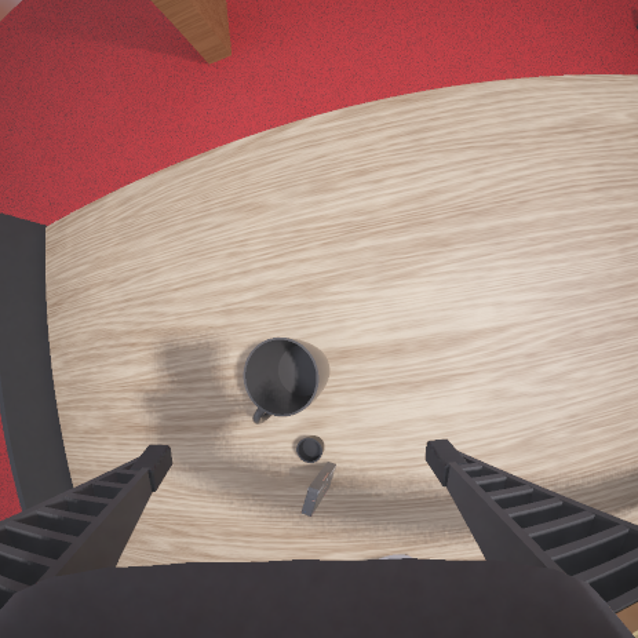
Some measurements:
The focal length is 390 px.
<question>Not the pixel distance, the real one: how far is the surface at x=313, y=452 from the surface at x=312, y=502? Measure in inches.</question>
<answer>3.6 in.</answer>
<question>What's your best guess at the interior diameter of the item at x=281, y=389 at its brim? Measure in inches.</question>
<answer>3.0 in.</answer>
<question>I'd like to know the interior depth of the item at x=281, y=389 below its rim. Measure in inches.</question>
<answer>3.2 in.</answer>
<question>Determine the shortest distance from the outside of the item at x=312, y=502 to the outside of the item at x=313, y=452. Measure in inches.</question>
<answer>0.4 in.</answer>
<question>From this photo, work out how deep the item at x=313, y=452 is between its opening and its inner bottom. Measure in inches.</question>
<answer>0.6 in.</answer>
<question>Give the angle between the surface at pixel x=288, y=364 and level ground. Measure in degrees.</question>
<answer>1 degree.</answer>
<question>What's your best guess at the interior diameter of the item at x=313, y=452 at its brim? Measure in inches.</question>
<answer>1.1 in.</answer>
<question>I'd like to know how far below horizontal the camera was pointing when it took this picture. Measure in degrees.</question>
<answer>76 degrees.</answer>
